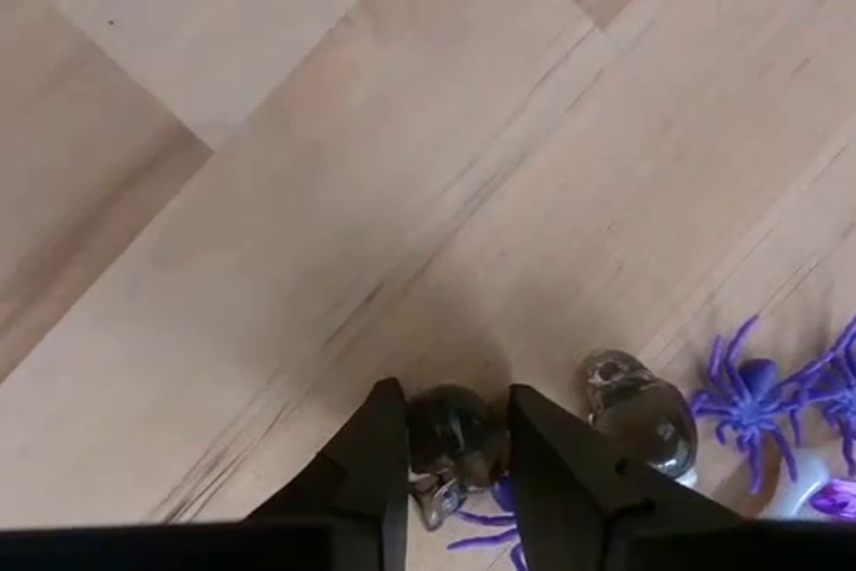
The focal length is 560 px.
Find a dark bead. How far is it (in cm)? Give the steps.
Pixel: (638, 406)
Edge pixels: (587, 373), (696, 454)
Size in pixels = sqrt((696 - 587)^2 + (454 - 373)^2) = 136 px
Actual size ≈ 2.4 cm
Depth = focal length * actual size / size in pixels = 560 * 2.4 / 136 = 9.9 cm
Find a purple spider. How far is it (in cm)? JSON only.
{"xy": [502, 492], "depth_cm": 10.5}
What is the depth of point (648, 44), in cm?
10.6
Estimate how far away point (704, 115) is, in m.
0.108
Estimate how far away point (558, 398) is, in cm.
10.9
